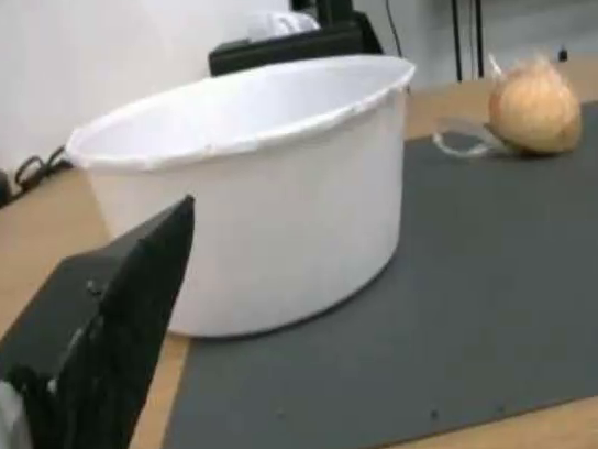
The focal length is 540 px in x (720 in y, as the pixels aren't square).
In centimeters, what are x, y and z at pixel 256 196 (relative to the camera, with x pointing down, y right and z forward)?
(-1.1, -2.1, 27.6)

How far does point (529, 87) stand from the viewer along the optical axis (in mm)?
456

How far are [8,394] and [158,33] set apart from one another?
0.785 metres

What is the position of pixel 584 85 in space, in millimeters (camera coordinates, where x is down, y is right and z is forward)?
(-134, 365, 648)

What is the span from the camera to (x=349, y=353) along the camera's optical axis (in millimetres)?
282

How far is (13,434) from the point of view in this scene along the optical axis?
0.074m

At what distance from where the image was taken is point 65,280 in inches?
3.83

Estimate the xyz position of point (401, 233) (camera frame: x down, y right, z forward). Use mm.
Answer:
(5, 76, 387)

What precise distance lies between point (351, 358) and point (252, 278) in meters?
0.063

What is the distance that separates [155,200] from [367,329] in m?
0.124

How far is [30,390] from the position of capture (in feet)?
0.259

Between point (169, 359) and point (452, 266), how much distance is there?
177 millimetres

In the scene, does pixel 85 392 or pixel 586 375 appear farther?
pixel 586 375

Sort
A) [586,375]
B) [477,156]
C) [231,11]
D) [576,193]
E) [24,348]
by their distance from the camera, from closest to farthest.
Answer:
[24,348] → [586,375] → [576,193] → [477,156] → [231,11]

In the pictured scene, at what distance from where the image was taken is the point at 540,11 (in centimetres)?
297.5

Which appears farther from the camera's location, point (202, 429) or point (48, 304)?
point (202, 429)

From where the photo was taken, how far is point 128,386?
0.330ft

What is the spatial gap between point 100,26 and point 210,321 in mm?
609

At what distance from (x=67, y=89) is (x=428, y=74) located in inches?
98.84

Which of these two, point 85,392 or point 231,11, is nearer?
point 85,392

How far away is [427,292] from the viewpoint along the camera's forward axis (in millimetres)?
315

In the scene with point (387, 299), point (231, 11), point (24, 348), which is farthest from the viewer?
point (231, 11)

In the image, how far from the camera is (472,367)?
251 millimetres
